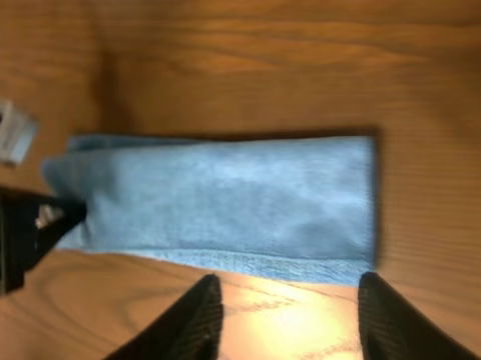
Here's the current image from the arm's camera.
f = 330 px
What's the camera depth reading for the cloth at (254, 208)?
Answer: 25.4 centimeters
I'm about to grab the cloth at (254, 208). How wide is it?
Answer: 10.3 centimeters
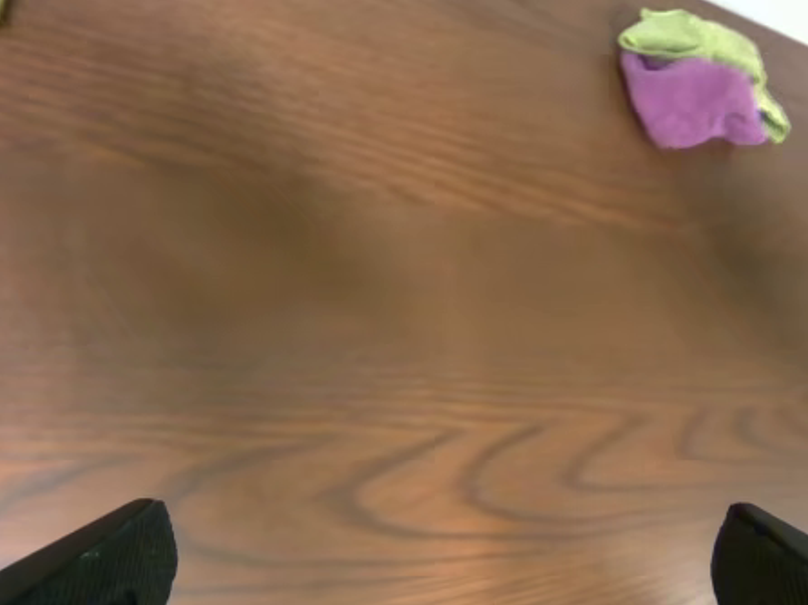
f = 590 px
What's the camera depth reading for the cloth at (691, 95)?
Answer: 60.6 centimeters
